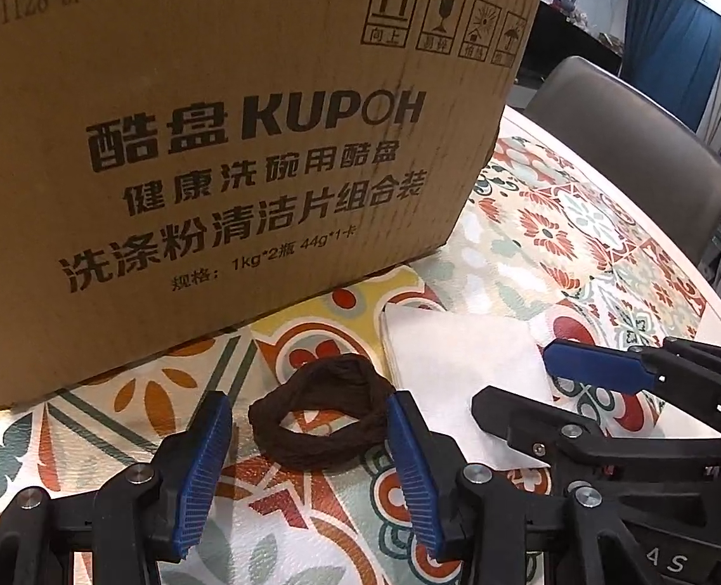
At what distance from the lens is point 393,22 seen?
89 mm

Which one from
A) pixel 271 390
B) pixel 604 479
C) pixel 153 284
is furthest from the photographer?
pixel 271 390

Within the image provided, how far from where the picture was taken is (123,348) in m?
0.12

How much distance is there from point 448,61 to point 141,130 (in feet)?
0.32

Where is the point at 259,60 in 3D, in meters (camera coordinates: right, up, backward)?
(-0.022, 0.054, -0.077)

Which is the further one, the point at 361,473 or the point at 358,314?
the point at 358,314

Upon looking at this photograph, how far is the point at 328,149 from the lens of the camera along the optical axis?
111 mm

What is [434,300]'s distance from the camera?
0.625 feet

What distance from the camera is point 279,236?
0.13 meters

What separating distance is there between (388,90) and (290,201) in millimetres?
46

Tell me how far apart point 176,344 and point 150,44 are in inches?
4.44

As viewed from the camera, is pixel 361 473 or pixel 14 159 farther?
pixel 361 473

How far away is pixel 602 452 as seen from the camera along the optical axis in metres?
0.09

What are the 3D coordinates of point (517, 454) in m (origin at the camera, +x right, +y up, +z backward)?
(0.063, -0.063, -0.136)

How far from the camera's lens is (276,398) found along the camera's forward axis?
12.5 centimetres

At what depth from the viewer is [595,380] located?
0.15 meters

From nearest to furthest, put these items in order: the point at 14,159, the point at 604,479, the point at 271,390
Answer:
the point at 14,159
the point at 604,479
the point at 271,390

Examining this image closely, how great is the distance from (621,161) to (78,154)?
0.64 meters

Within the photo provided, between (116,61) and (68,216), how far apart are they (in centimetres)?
3.9

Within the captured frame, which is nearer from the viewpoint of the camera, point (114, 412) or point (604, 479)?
point (604, 479)

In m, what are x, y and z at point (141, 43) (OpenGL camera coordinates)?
(-0.041, 0.051, -0.057)

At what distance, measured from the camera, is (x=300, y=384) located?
13.0 centimetres

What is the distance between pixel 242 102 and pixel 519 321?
6.45 inches
